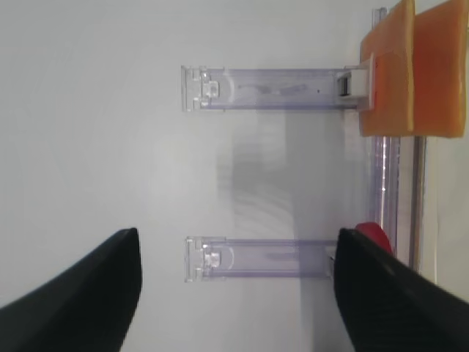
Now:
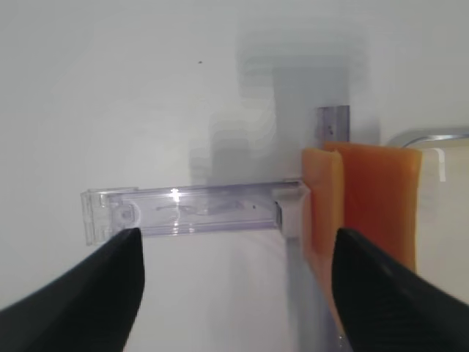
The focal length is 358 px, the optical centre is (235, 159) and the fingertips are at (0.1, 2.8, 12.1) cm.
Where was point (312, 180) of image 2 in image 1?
[376, 50]
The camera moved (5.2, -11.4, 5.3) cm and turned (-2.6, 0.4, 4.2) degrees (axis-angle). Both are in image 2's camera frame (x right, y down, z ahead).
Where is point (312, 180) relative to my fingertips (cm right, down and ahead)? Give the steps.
Same point in image 1: (376, 50)
Lens distortion: small
With the camera's turn undone = (376, 50) rotated by (2.6, -0.4, -4.2) degrees = (366, 22)
Shift in y = 22 - 180 = -158 px
Pixels from centre = 22 - 159 = -137 px
Depth = (focal length × move down - pixels from centre × move ahead) / shift = (358 × (-11.4) - (-137) × 5.3) / (-158) = (-4081.2 - (-726.1)) / (-158) = -3355.1 / (-158) = 21.2 cm
Right of the camera = (x - centre x) × depth / focal length = (312 - 235) × 21.2 / 358 = 4.6 cm
Down from the camera = (y - centre y) × depth / focal length = (180 - 159) × 21.2 / 358 = 1.2 cm
From the fingertips = (right, down, depth) - fingertips = (4.6, 1.2, 21.2) - (0.1, 2.8, 12.1) = (4.5, -1.6, 9.1) cm
Is that point where the fingertips would close? no
